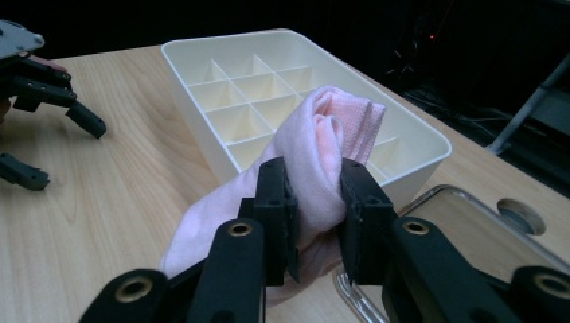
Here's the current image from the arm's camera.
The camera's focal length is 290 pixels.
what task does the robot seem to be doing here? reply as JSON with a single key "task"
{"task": "picking up or moving a pink cloth near a white divided box"}
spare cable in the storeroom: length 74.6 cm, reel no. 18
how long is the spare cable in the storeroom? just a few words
74.6 cm
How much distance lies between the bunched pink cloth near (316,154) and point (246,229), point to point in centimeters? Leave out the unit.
3.4
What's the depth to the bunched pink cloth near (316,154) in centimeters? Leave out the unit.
9.1
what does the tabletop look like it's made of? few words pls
wood or wood-look laminate
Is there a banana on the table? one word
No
